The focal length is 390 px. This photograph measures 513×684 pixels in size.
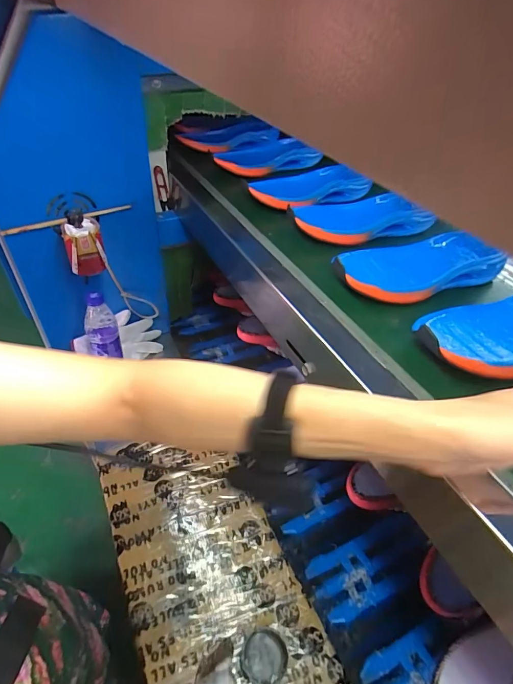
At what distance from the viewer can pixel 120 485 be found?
2.232 ft

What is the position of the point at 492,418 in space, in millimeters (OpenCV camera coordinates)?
(143, 47, 248)

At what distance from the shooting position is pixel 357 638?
765 mm

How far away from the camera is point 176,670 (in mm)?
501

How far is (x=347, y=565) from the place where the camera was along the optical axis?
64.6 centimetres

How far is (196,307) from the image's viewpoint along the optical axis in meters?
1.046

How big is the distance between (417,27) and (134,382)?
36.9 cm

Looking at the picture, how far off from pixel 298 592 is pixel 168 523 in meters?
0.228

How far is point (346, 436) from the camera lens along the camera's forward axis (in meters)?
0.279

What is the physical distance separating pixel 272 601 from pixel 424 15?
69.1 cm

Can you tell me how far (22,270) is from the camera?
727 mm

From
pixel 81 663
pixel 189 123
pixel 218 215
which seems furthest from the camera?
pixel 189 123

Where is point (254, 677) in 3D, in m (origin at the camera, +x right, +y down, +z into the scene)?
(-0.004, 0.430, 0.503)

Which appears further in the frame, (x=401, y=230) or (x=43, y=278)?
(x=43, y=278)

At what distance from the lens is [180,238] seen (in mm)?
820

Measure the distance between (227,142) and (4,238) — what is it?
1.584ft

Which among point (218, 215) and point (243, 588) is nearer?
point (243, 588)

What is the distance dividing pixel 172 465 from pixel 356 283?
1.556ft

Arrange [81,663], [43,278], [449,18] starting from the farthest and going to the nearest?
[43,278] → [81,663] → [449,18]

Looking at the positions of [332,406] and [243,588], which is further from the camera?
[243,588]

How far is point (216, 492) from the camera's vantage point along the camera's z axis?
0.684 metres

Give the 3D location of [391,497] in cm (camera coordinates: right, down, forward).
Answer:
(20.5, 23.9, 61.8)

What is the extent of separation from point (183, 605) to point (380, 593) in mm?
309
